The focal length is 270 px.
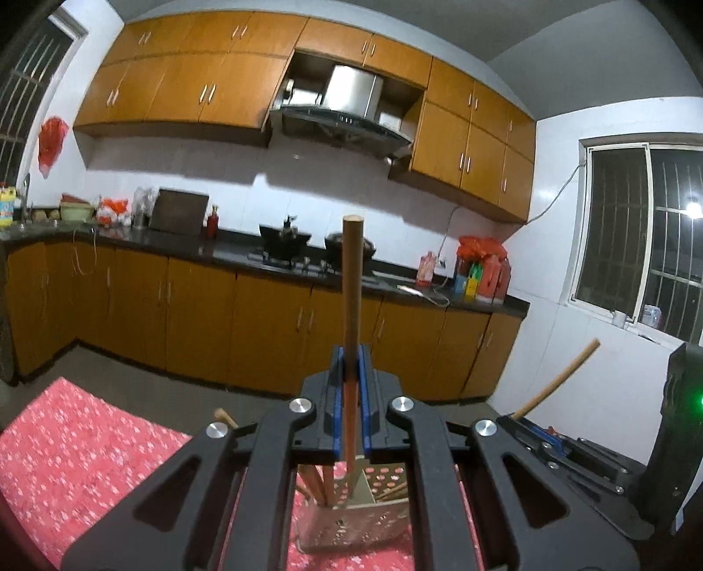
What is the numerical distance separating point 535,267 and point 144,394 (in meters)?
2.655

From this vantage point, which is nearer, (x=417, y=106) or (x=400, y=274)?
(x=417, y=106)

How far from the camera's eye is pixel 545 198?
160.9cm

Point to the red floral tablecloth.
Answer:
(79, 444)

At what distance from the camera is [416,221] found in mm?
1961

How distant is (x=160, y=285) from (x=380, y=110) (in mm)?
1870

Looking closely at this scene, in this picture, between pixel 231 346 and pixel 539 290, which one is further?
pixel 539 290

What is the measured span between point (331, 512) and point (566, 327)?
184.1cm

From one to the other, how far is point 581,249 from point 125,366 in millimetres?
3057

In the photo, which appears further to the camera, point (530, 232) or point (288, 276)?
point (530, 232)

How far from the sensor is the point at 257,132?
131.6cm

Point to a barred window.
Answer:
(637, 237)

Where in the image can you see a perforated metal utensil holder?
[378, 523]

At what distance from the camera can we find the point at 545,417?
1.300m

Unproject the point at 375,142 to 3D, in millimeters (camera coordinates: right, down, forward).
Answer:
(154, -891, 1497)

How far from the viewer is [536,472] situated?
4.5 cm

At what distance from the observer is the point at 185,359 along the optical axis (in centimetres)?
124.6

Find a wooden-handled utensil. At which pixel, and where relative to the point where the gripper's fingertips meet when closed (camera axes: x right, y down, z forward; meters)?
(353,281), offset (0.001, -0.036, -0.038)

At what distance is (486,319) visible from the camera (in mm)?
1611

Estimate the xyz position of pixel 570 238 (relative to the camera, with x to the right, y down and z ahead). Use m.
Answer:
(1.516, -0.334, 1.382)

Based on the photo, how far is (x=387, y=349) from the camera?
149.0 centimetres
